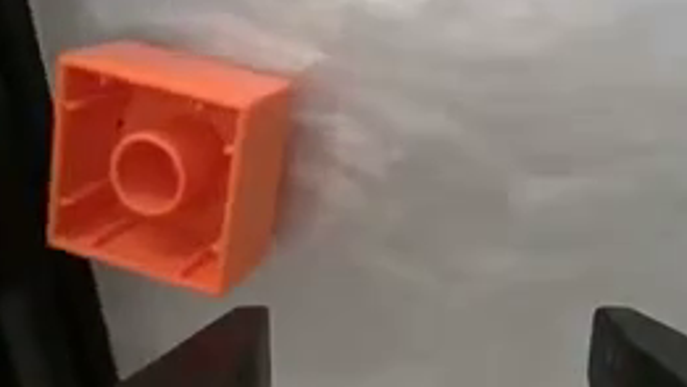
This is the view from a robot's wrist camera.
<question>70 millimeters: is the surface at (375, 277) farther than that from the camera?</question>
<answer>yes</answer>
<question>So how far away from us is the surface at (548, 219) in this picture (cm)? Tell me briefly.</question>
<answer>Along the camera's viewing axis, the surface at (548, 219) is 14.3 centimeters out.</answer>
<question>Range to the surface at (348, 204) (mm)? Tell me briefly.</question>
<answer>Seen from the camera, the surface at (348, 204) lies at a depth of 152 millimeters.</answer>
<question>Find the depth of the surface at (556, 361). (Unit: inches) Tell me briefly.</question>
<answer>The surface at (556, 361) has a depth from the camera of 5.9 inches.</answer>
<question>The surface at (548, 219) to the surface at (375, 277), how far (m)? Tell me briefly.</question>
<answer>The real-world distance between the surface at (548, 219) and the surface at (375, 277) is approximately 0.033 meters.</answer>
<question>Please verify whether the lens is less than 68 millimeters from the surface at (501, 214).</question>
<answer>no</answer>
